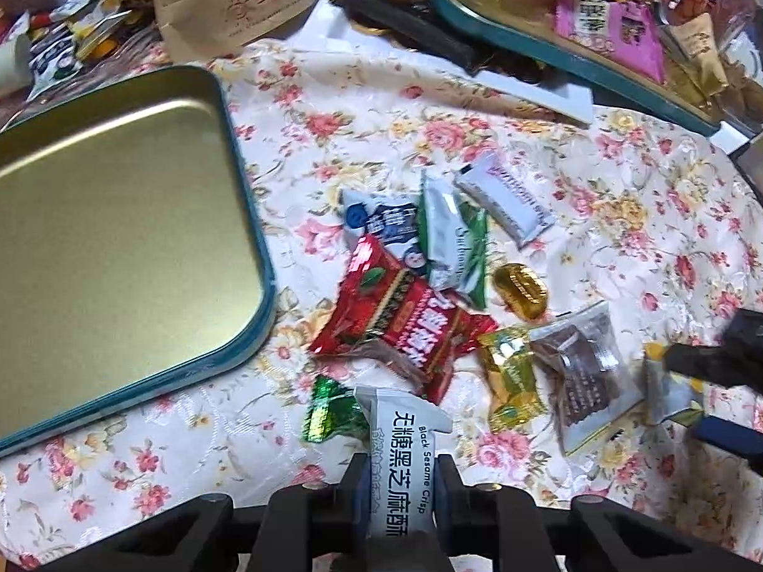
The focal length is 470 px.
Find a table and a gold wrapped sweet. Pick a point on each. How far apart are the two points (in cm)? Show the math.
Table: pixel (639, 212), depth ~ 30.2 cm
Gold wrapped sweet: pixel (521, 290), depth ~ 25.2 cm
Offset in the image plane ~ 12.8 cm
Depth offset = 30.2 - 25.2 = 5.0 cm
Straight-line distance = sqrt(offset in the image plane**2 + depth offset**2) = sqrt(12.8**2 + 5.0**2) = 13.7 cm
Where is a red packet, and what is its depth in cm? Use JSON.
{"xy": [403, 318], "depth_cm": 21.1}
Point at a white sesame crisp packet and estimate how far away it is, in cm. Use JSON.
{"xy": [406, 449], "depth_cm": 13.4}
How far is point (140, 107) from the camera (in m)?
0.24
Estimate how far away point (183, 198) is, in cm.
24.0
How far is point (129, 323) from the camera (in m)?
0.22
